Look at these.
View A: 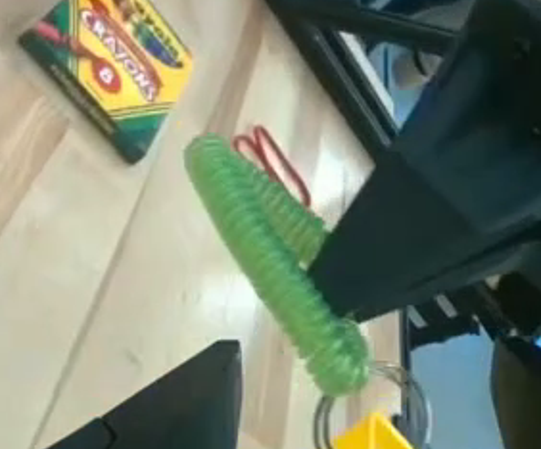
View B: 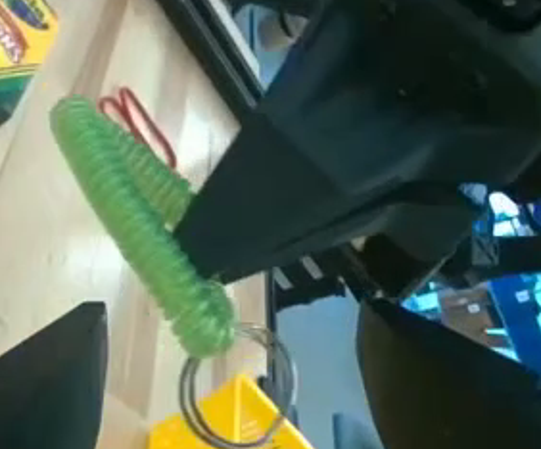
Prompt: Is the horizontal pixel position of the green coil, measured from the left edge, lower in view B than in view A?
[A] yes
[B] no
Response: [A]

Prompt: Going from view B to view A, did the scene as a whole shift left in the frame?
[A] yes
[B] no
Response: [B]

